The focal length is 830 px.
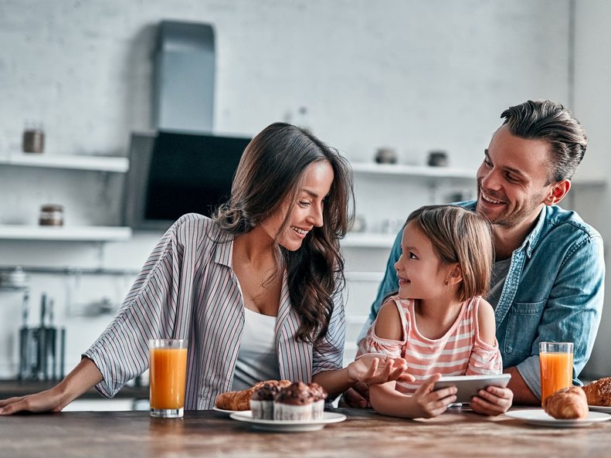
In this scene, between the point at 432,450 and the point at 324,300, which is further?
the point at 324,300

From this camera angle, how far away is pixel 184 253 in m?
2.13

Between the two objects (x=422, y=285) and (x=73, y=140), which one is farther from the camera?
(x=73, y=140)

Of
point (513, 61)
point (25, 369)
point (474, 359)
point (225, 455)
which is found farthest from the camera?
point (513, 61)

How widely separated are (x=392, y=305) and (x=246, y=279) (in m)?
0.46

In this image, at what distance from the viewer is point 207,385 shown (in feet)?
6.97

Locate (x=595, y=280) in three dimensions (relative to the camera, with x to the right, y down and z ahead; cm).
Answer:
(80, 14, 227)

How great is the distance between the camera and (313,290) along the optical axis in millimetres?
2191

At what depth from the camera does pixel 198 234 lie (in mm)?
2184

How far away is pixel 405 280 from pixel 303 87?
342cm

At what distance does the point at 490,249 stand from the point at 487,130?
3.68 meters

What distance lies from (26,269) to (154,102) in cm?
120

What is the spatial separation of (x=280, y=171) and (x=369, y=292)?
3239mm

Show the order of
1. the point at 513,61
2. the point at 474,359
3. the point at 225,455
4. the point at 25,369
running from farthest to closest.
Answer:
1. the point at 513,61
2. the point at 25,369
3. the point at 474,359
4. the point at 225,455

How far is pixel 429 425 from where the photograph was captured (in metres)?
1.64

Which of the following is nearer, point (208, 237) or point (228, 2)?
point (208, 237)

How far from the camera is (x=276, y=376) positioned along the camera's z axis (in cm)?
219

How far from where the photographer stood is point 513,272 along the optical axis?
2.30 metres

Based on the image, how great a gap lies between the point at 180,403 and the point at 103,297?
326 cm

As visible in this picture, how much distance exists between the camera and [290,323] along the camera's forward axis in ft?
7.07

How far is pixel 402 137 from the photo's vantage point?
5.41 m

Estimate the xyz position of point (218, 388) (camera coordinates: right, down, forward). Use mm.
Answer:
(-221, 405, 2101)

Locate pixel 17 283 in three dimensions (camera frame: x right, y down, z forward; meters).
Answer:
(-1.57, 0.30, 4.55)
